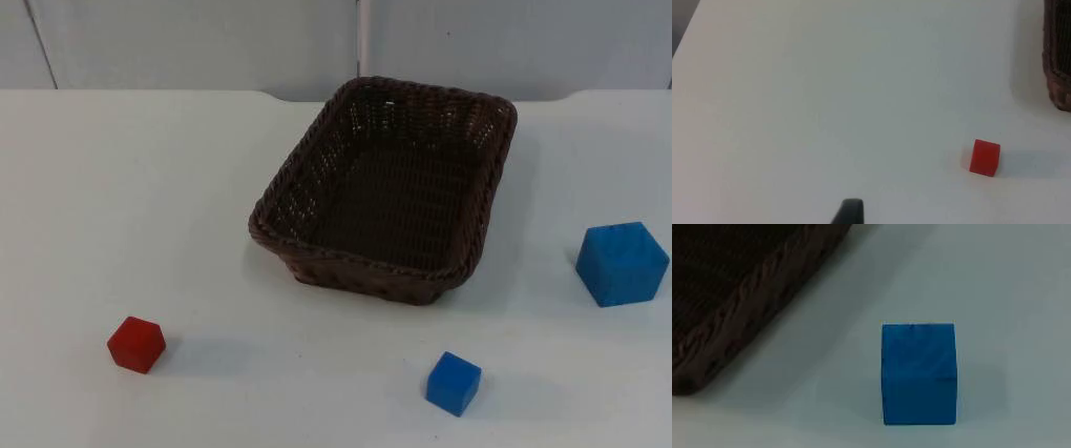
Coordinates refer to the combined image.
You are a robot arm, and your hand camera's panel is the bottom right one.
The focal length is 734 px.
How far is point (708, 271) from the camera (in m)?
0.599
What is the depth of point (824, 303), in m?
0.590
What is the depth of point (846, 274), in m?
0.613
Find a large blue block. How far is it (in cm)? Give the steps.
Position in the image: (919, 374)
Edge pixels: (917, 324), (919, 425)
Apparent size = √((919 - 917)² + (425 - 324)²) = 101 px
True size ≈ 6.8 cm
Distance from the camera = focal length × true size / apparent size = 734 × 6.8 / 101 = 49.4 cm
